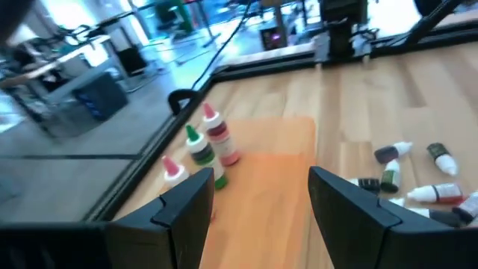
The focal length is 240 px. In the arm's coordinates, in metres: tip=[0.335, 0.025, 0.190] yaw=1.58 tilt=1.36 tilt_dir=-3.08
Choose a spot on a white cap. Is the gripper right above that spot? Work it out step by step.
White cap: pixel (422, 194)
Going straight down, the gripper lands: below the image
Error right in the image ≈ 0.151 m
Error up in the image ≈ 0.109 m
Image right, in the arm's axes = (cos(yaw), sin(yaw)) = (cos(1.58), sin(1.58)) = (-0.009, 1.000)
Image up, in the arm's axes = (-sin(yaw), cos(yaw)) = (-1.000, -0.009)
Move = error right * image right + error up * image up = 0.151 * (-0.009, 1.000) + 0.109 * (-1.000, -0.009) = (-0.110, 0.150) m
New position = tip + move = (0.335, 0.025) + (-0.110, 0.150) = (0.225, 0.175) m
Length of the move = sqrt((-0.110)^2 + 0.150^2) = 0.186 m
Lined up (within 0.02 m)? 0.186 >= 0.02, so no
